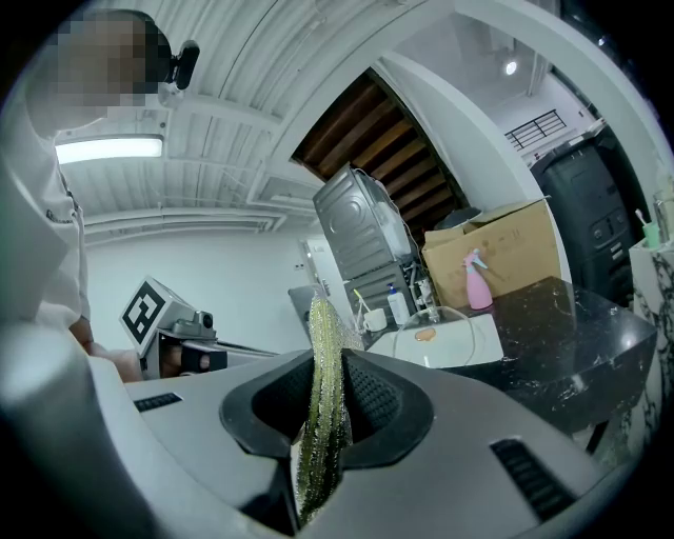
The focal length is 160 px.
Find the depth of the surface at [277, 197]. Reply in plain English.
The range from the camera to the surface at [277, 197] is 2.01 metres.
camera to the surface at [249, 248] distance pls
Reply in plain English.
Measured from the camera, the surface at [249, 248] is 2.31 metres away.
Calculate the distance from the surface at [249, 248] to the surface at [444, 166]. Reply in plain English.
The distance separating the surface at [249, 248] and the surface at [444, 166] is roughly 3.07 metres.
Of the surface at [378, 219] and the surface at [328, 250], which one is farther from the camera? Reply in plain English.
Between the surface at [328, 250] and the surface at [378, 219], the object deeper in the scene is the surface at [328, 250].
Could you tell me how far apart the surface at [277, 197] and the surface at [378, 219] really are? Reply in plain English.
A string stretched from the surface at [277, 197] to the surface at [378, 219] would measure 1.58 metres.
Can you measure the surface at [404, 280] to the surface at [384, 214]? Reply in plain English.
In the real scene, the surface at [404, 280] and the surface at [384, 214] are separated by 0.52 metres, point to point.
